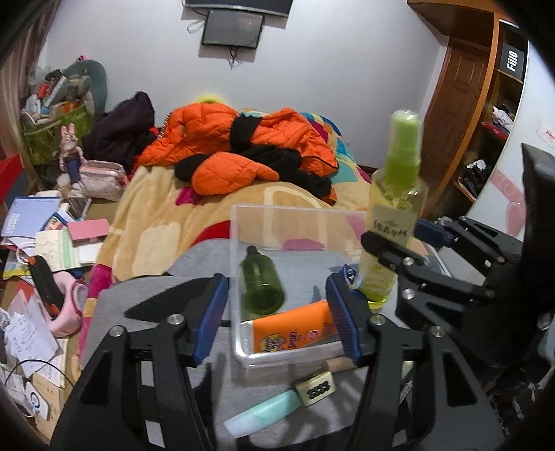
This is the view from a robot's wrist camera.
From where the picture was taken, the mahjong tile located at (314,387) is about 145 millimetres away.
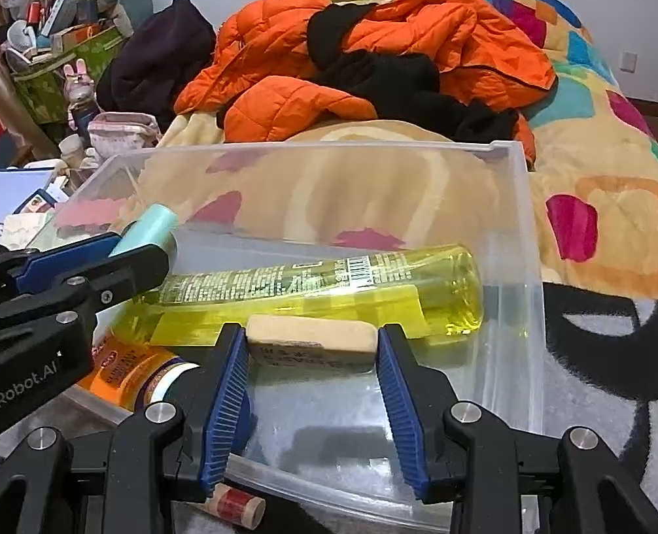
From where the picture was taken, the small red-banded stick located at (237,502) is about 141 millimetres away.
